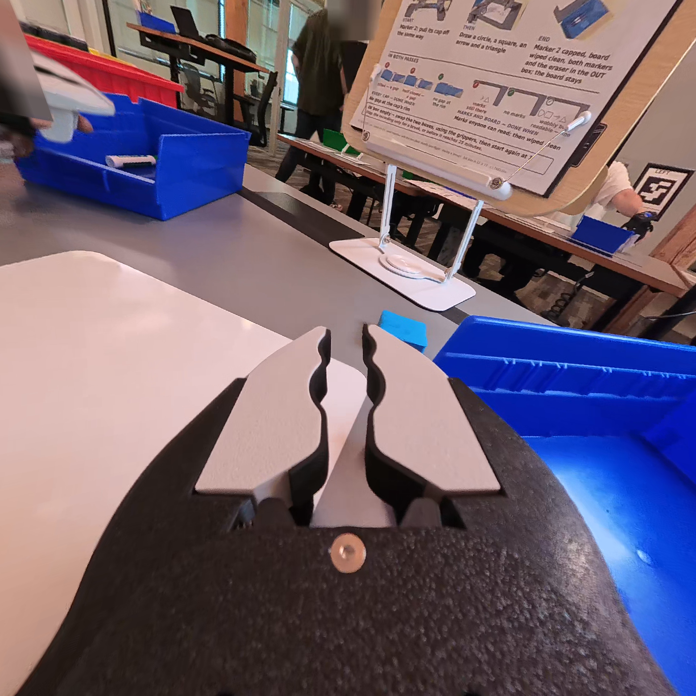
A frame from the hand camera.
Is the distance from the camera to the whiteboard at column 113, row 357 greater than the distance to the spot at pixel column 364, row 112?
No.

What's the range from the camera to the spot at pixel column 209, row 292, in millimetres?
297 mm.

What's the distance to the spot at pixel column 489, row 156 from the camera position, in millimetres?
330 mm.

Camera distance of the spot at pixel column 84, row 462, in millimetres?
151 mm.

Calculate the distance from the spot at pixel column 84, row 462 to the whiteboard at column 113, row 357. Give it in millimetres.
80 mm.

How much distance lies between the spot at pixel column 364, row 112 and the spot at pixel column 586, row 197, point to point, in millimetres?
1424 mm.

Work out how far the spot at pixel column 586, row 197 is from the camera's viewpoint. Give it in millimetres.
1307 mm.

